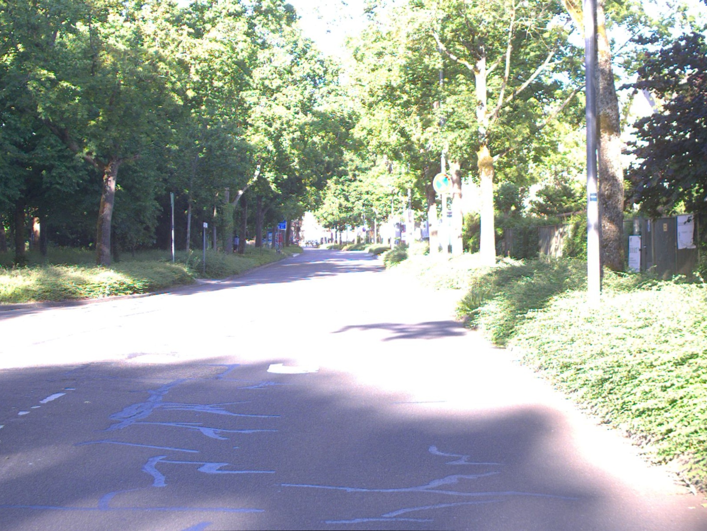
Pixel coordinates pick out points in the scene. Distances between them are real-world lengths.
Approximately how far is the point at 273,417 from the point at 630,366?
2.95m

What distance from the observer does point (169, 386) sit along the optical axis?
49.2 ft

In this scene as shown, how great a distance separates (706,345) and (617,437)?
1026 mm

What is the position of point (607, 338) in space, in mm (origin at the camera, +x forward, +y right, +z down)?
(13290, 2225, 637)

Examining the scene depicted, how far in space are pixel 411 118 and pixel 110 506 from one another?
48.8m

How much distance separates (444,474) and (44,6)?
3553 cm

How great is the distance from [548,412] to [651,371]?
188 centimetres

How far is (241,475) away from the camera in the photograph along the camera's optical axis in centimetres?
951

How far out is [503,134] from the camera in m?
40.7

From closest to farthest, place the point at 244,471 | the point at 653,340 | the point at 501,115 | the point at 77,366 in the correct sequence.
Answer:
the point at 244,471, the point at 653,340, the point at 77,366, the point at 501,115

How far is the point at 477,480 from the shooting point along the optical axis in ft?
30.9

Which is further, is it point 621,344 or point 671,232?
point 671,232

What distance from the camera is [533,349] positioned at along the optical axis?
17342mm

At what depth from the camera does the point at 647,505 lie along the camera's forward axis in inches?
339

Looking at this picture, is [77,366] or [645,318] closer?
[645,318]

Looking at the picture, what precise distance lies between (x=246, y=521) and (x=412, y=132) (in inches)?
2235

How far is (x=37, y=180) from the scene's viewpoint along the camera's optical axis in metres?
62.8

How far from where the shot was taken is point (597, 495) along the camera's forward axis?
28.8 feet

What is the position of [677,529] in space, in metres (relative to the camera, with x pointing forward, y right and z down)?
(7.97, 1.70, 1.37)

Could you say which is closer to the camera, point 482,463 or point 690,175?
point 482,463

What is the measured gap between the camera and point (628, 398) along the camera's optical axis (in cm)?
1140

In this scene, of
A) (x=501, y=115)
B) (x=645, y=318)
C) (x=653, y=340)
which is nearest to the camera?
(x=653, y=340)

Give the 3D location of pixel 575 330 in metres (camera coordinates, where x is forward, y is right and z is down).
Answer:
(15.81, 2.31, 0.67)
